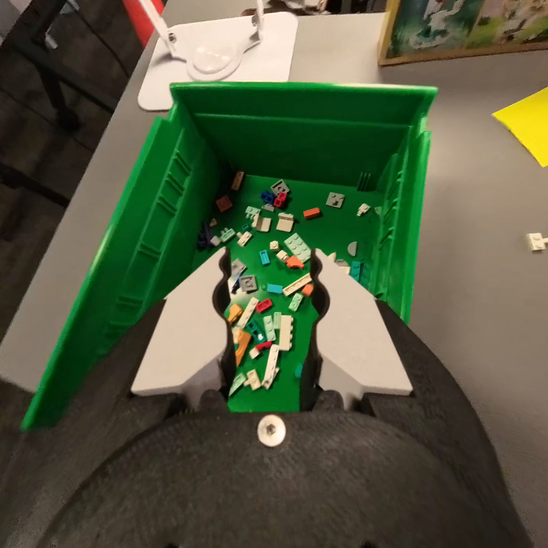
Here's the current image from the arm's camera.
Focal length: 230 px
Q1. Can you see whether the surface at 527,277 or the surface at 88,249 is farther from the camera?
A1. the surface at 88,249

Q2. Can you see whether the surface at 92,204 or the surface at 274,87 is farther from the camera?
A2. the surface at 92,204

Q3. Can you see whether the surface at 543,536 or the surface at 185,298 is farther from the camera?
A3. the surface at 543,536

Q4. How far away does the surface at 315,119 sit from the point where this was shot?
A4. 0.196 metres

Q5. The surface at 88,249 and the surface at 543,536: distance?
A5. 0.507 metres

